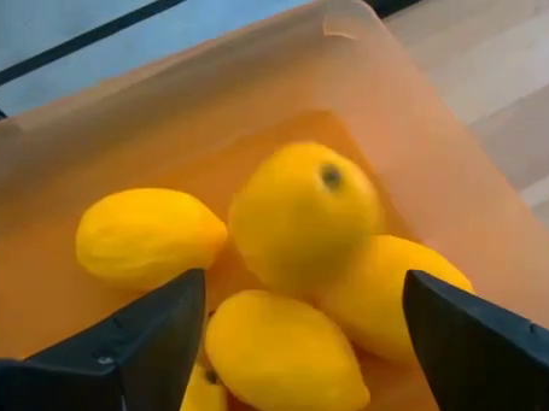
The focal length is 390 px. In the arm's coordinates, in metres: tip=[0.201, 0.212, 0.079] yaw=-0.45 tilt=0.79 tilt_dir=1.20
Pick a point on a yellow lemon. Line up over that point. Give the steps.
Yellow lemon: at (282, 359)
Spot straight below the gripper: (293, 321)
Offset right in the image ≈ -0.004 m
Offset up in the image ≈ -0.014 m
Image right, in the arm's axes = (cos(yaw), sin(yaw)) = (cos(-0.45), sin(-0.45)) = (0.900, -0.435)
Image up, in the arm's axes = (-sin(yaw), cos(yaw)) = (0.435, 0.900)
Move = offset right × image right + offset up × image up = -0.004 × (0.900, -0.435) + (-0.014) × (0.435, 0.900) = (-0.010, -0.011) m
Goal = tip + move = (0.201, 0.212) + (-0.010, -0.011) = (0.191, 0.201) m
Length of the move = √((-0.010)² + (-0.011)²) = 0.015 m
Lined up before the move (within 0.02 m)? 0.015 < 0.02, so yes
